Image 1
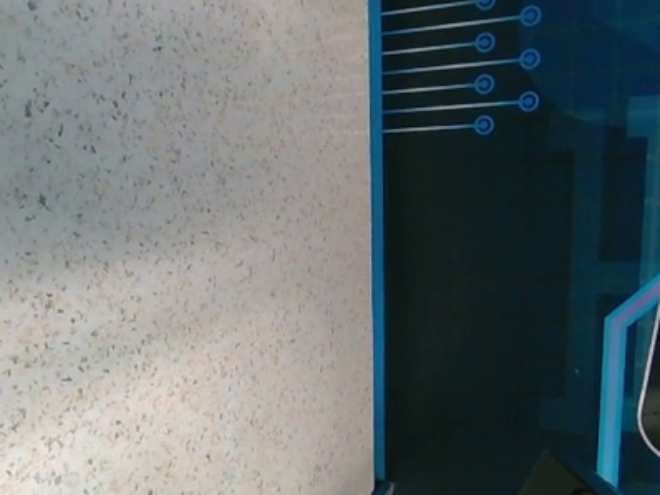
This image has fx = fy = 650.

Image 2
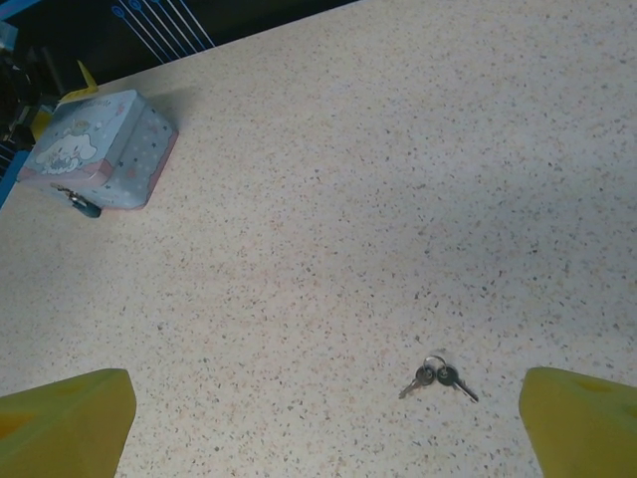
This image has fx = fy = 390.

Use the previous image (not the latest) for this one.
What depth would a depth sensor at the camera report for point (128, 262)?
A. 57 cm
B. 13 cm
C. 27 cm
C
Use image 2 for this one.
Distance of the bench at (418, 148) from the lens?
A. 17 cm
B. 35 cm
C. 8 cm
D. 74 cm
B
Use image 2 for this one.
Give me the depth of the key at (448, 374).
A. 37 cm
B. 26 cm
B
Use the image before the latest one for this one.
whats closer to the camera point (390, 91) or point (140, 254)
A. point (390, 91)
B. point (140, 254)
B
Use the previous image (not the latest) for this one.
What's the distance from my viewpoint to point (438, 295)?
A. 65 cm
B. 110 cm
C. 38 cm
A
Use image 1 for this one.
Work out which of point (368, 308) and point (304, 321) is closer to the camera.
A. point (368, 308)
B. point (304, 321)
B
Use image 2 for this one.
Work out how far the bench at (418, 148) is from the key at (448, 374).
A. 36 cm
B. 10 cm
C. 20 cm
C
